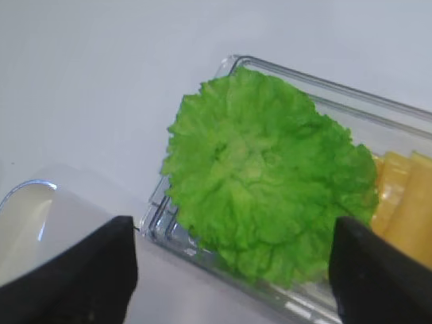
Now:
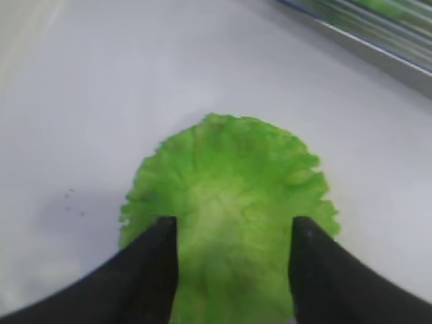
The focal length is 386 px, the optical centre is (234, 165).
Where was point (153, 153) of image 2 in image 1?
out of view
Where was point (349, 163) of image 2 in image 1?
out of view
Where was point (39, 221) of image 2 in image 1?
out of view
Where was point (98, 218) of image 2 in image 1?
out of view
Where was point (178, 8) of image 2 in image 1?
hidden
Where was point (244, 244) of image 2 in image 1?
out of view
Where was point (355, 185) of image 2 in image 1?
out of view
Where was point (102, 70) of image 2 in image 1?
hidden
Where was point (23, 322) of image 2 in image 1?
on the gripper
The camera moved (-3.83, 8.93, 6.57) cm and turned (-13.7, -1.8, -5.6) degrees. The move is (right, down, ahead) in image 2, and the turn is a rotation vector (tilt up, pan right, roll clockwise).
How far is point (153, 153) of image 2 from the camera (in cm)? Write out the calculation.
Match in image 1: out of view, so can't triangulate
Depth by eye ~ 23.6 cm
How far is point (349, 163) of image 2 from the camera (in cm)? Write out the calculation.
Match in image 1: out of view, so can't triangulate
Depth by eye ~ 21.0 cm
